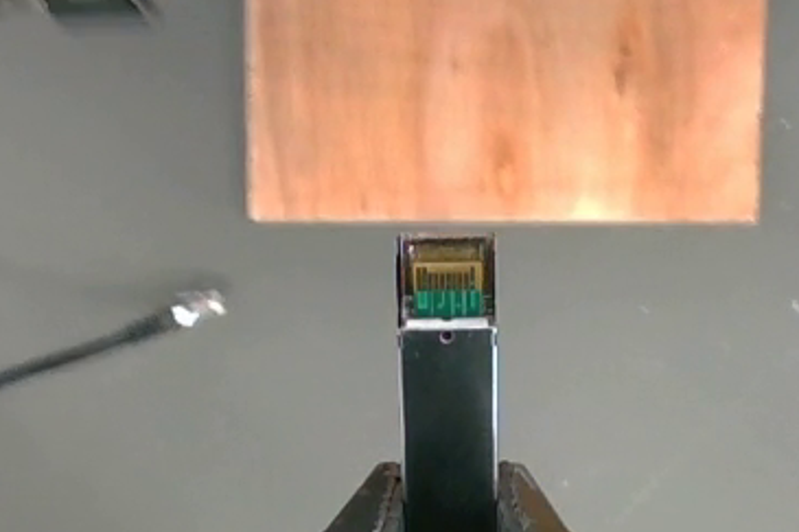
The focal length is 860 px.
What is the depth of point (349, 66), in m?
0.372
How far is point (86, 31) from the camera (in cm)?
38.8
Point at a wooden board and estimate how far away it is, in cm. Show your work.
Position in the image: (502, 79)
Opposite edges: (246, 79), (765, 79)
Size in the image = 765 − 246 = 519 px
Real size ≈ 22.5 cm
Depth = focal length × real size ÷ size in the image = 860 × 22.5 ÷ 519 = 37.3 cm
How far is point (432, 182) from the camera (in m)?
0.375
